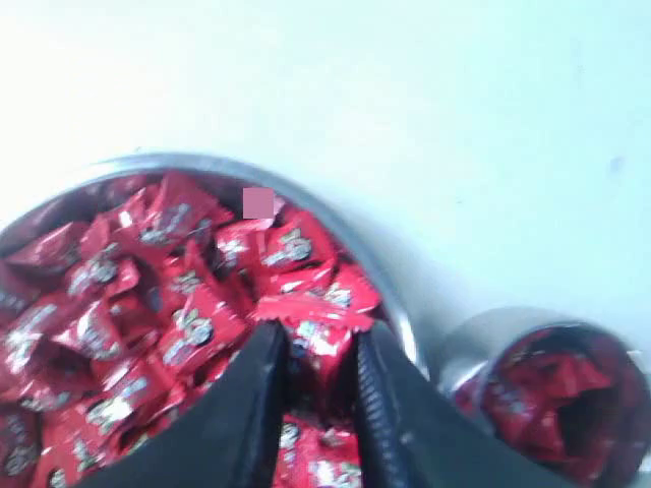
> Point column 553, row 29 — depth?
Close to 10.6 inches.
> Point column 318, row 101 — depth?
Close to 10.5 inches.
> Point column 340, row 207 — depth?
Close to 10.3 inches.
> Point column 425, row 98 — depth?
Close to 10.5 inches.
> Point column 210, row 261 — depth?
Close to 9.7 inches.
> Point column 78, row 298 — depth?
Close to 9.4 inches.
